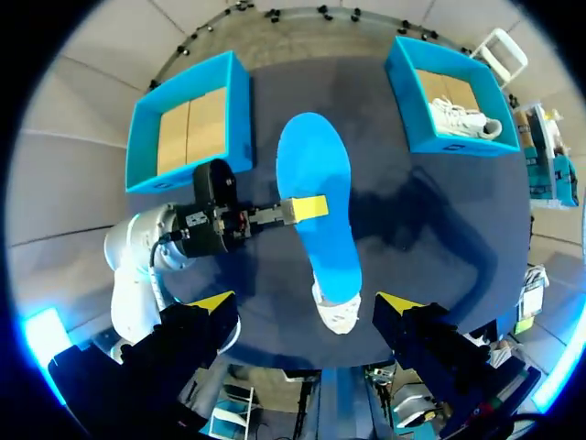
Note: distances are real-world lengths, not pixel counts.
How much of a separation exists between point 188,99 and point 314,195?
1.919 ft

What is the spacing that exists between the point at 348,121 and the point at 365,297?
462 millimetres

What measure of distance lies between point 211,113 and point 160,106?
8.61 inches

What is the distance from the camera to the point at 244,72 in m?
0.388

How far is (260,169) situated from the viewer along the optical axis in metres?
0.464

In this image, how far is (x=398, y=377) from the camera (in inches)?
53.10

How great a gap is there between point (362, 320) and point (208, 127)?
0.709 metres

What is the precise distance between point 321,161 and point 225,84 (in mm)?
482

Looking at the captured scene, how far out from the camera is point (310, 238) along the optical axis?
0.738 feet

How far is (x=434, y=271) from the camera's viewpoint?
1.478 feet

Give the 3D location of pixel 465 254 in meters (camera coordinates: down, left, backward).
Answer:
(0.088, -0.485, -0.435)

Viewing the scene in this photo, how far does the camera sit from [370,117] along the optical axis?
425 mm

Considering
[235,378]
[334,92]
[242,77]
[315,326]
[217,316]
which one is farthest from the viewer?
[235,378]

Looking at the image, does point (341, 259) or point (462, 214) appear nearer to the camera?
point (341, 259)

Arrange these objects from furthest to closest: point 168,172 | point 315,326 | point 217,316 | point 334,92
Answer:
point 315,326 > point 334,92 > point 168,172 > point 217,316

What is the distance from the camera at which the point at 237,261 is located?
0.496 meters

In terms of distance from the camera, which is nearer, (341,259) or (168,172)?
(341,259)

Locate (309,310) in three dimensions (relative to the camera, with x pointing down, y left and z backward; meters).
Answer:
(0.232, -0.010, -0.493)

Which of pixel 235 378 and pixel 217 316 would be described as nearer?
pixel 217 316

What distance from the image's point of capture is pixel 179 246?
20.2cm

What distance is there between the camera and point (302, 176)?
0.218m

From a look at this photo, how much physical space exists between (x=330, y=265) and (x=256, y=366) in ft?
1.905

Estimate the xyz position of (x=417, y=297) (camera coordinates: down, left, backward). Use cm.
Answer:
(20.7, -32.2, -46.2)
